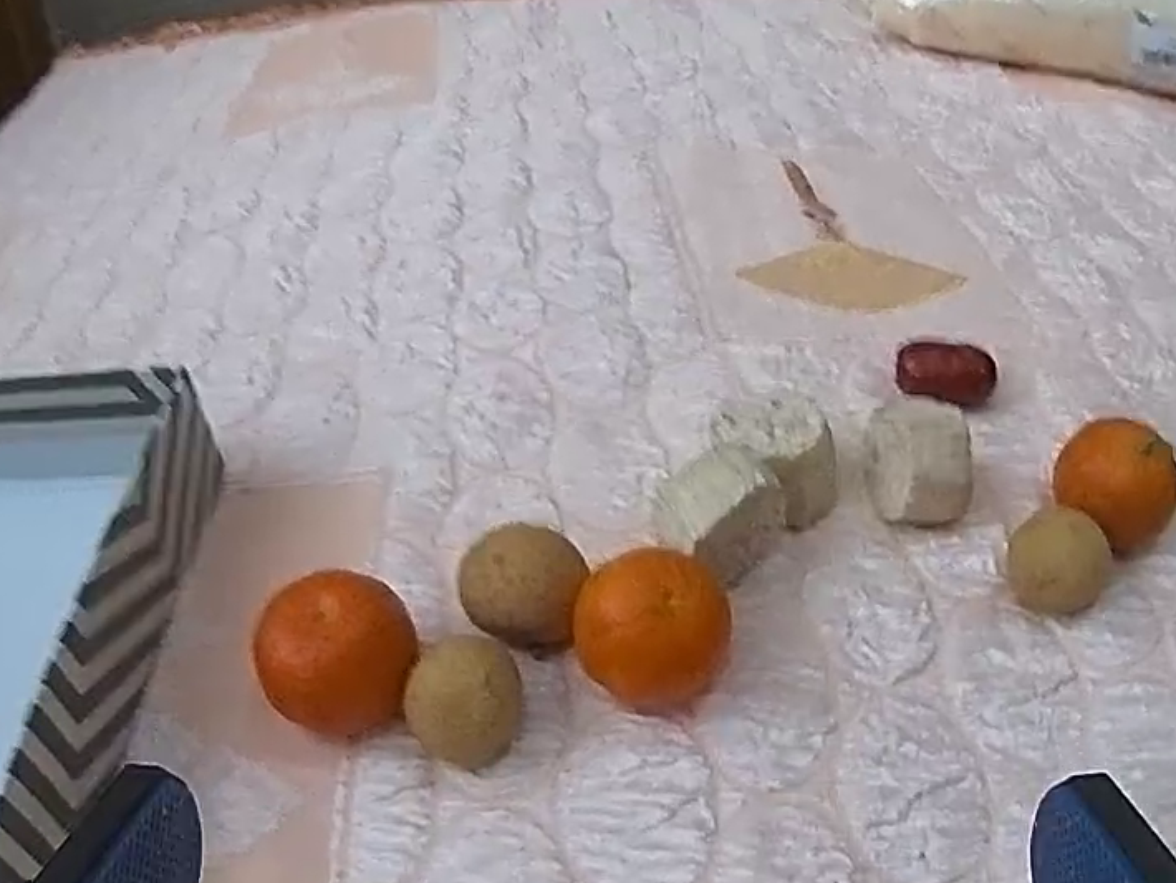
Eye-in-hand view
- How wide does the hand have to open to take the orange at [650, 618]? I need it in centimeters. Just the number.
= 3.2
- Estimate how far from the lens the orange at [650, 618] is. I need it in centimeters. Just the number.
= 19.7
